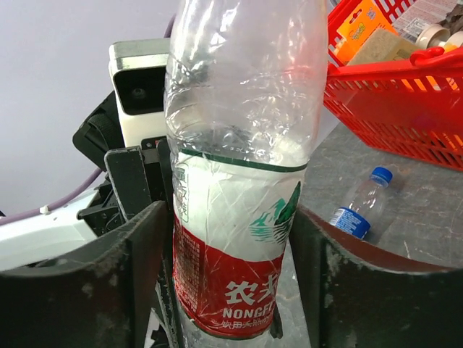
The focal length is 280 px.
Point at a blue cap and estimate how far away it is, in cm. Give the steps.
Location: (380, 172)
Edges: (374, 169), (391, 178)
Span in the image = √((391 − 374)² + (178 − 169)²) = 19 px
Actual span ≈ 3.0 cm
Distance = focal length × actual span ÷ span in the image = 280 × 3.0 ÷ 19 = 44.2 cm
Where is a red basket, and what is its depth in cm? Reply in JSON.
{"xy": [402, 105], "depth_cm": 34.7}
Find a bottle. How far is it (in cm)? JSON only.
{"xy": [360, 210], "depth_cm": 44.1}
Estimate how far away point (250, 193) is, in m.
0.099
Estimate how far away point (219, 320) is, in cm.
12.1
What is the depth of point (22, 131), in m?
0.604
